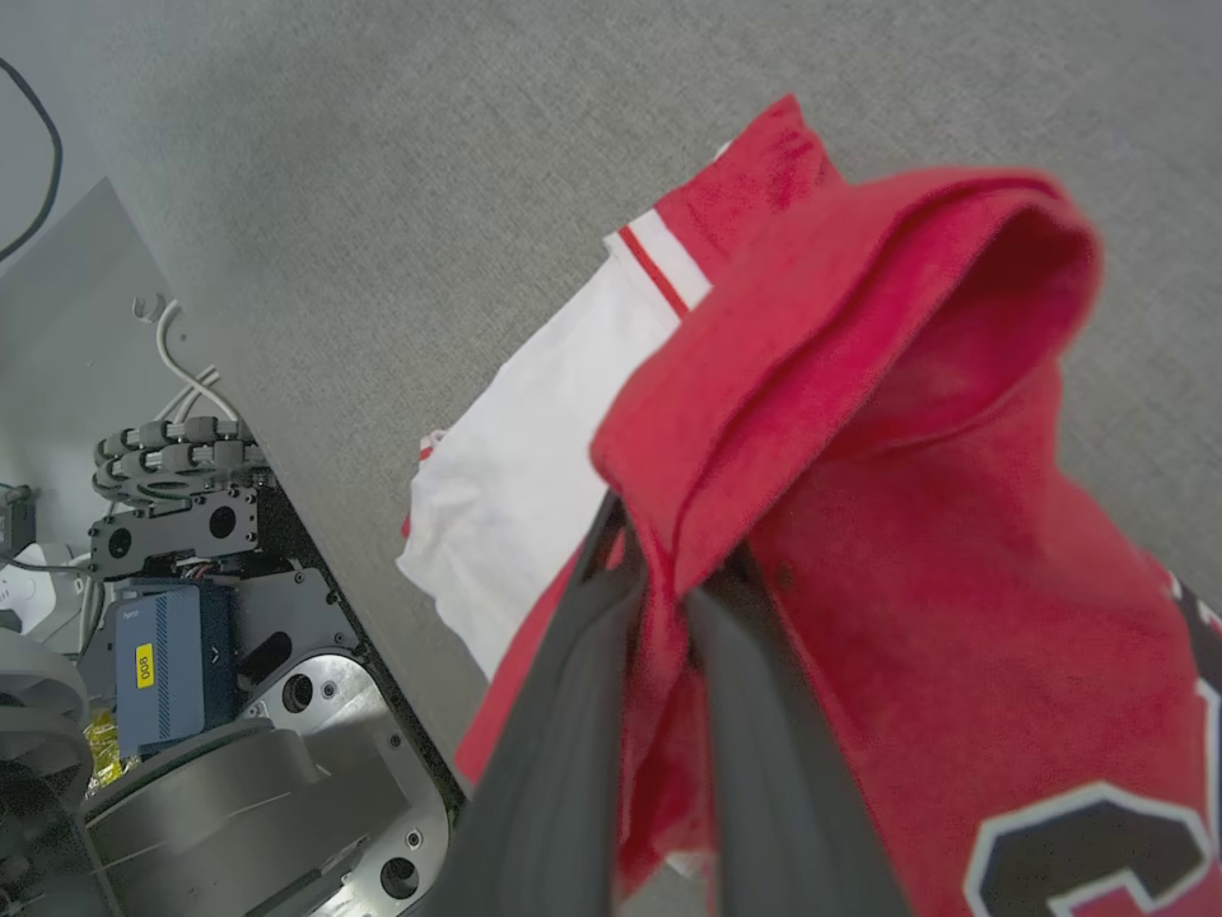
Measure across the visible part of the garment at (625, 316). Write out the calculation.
True size ~ 17.5 cm
Edge pixels: (432, 595), (773, 105)
Size in the image = sqrt((773 - 432)**2 + (595 - 105)**2) = 597 px
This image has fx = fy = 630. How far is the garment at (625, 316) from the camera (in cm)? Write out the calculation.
Distance from the camera = focal length * true size / size in the image = 630 * 17.5 / 597 = 18.5 cm
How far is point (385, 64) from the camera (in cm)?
24.6
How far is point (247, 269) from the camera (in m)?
0.25
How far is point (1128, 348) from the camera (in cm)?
16.3
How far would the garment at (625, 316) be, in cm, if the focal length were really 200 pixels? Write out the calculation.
Distance from the camera = focal length * true size / size in the image = 200 * 17.5 / 597 = 5.9 cm
